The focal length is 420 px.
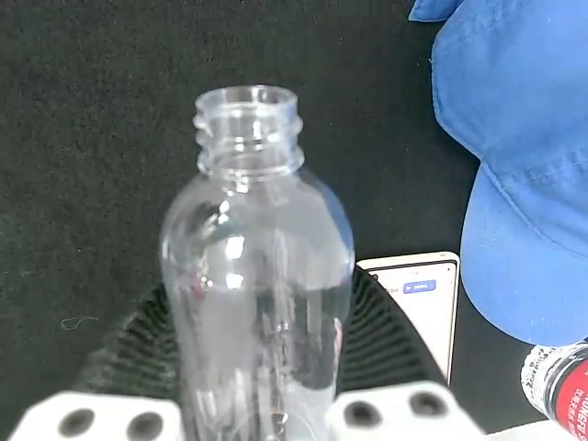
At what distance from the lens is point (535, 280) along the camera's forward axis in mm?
263

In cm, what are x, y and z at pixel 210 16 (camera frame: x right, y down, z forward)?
(-3.9, -10.0, 20.9)

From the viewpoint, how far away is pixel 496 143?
21.8 cm

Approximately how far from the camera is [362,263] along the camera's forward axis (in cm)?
25.2

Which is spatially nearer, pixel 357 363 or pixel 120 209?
pixel 357 363

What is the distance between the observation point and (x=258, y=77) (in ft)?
0.721

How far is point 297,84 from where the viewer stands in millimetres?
225

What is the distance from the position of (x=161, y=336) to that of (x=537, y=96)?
0.191 m

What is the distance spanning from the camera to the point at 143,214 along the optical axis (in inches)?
8.59

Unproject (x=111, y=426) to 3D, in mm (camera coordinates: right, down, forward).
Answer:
(-31, 37, 74)

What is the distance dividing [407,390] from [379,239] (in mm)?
178

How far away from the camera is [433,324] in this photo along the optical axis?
0.274 meters

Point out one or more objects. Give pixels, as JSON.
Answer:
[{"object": "uncapped bottle", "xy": [253, 231]}]

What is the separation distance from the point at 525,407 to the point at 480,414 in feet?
0.139

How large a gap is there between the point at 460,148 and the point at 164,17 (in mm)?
182

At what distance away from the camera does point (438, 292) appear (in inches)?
10.60

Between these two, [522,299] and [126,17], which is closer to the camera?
[126,17]

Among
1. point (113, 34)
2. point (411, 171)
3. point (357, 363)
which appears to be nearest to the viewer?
point (357, 363)
